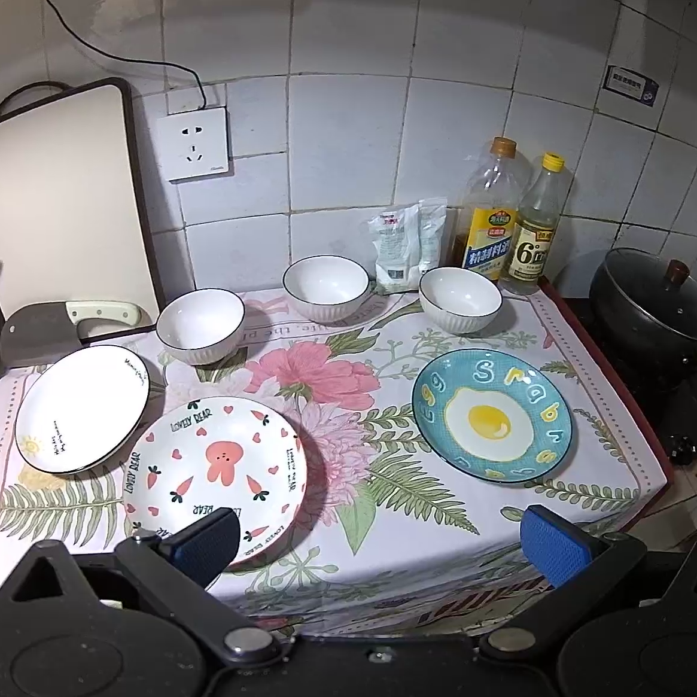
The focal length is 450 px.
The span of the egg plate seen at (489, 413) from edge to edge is 19.8 cm.
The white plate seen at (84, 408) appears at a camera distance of 48.9 cm.
